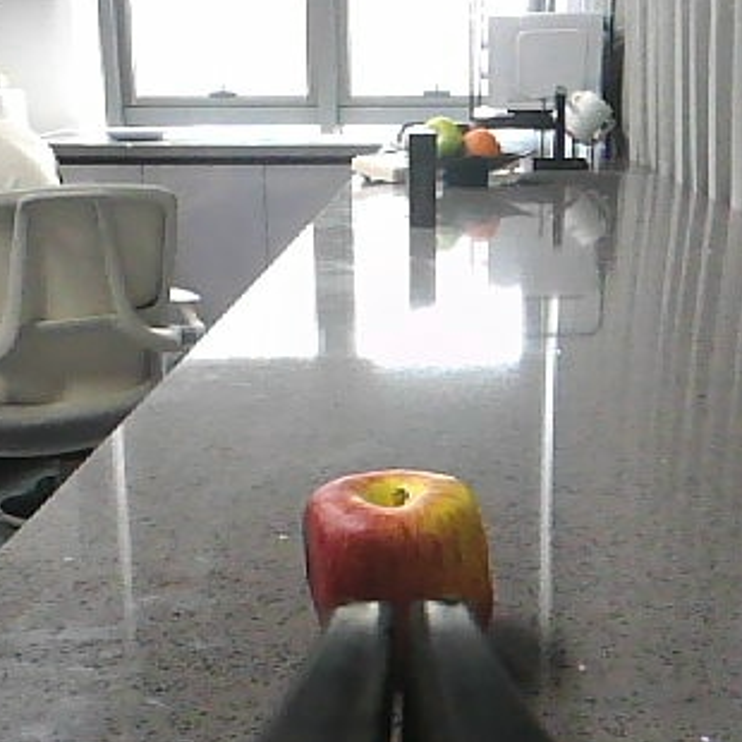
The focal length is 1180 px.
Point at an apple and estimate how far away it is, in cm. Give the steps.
Pixel: (391, 534)
Edge pixels: (305, 548), (487, 548)
Apparent span = 487 − 305 = 182 px
Real span ≈ 6.4 cm
Distance from the camera = focal length × real span / apparent span = 1180 × 6.4 / 182 = 41.5 cm
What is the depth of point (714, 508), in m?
0.58
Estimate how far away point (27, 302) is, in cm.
215.9
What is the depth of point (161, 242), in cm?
228.0
